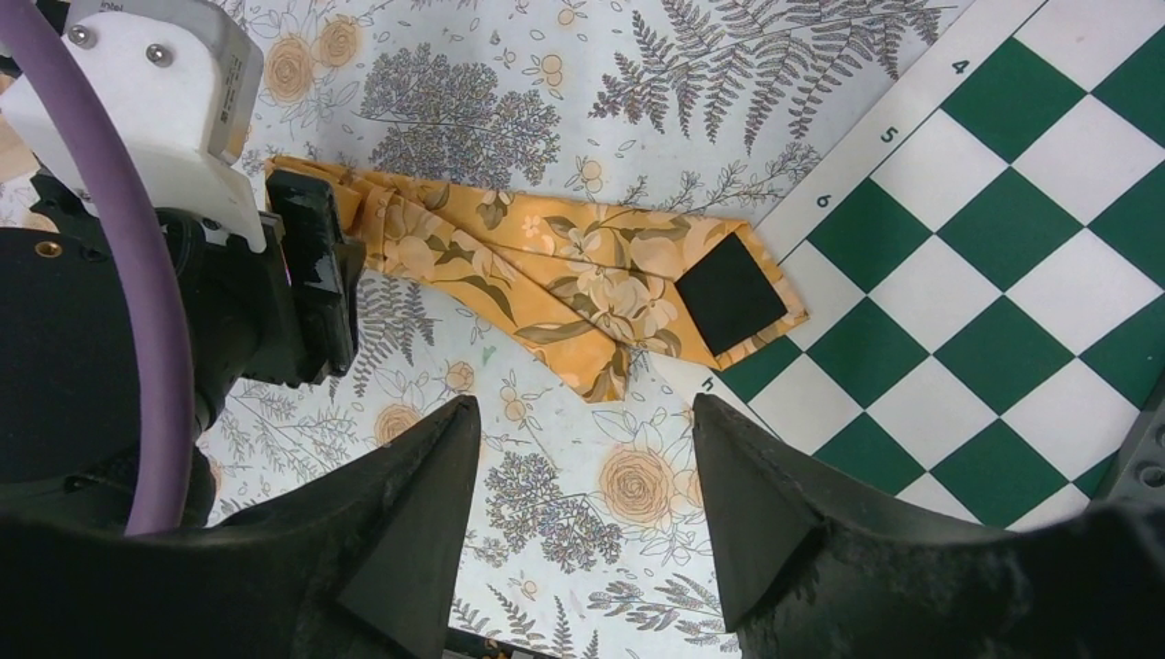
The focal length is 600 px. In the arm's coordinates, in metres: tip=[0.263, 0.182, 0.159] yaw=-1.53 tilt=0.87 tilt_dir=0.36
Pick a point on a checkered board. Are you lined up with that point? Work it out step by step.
Checkered board: at (1015, 273)
Spot straight below the gripper: (696, 355)
Gap right in the image ≈ 0.132 m
Gap up in the image ≈ 0.038 m
Image right, in the arm's axes = (cos(yaw), sin(yaw)) = (cos(-1.53), sin(-1.53)) = (0.041, -0.999)
Image up, in the arm's axes = (-sin(yaw), cos(yaw)) = (0.999, 0.041)
Move = gap right × image right + gap up × image up = 0.132 × (0.041, -0.999) + 0.038 × (0.999, 0.041) = (0.043, -0.130) m
New position = tip + move = (0.263, 0.182) + (0.043, -0.130) = (0.306, 0.052) m
Distance to move = √(0.043² + (-0.130)²) = 0.137 m
Lined up (within 0.02 m)? 0.137 ≥ 0.02, so no
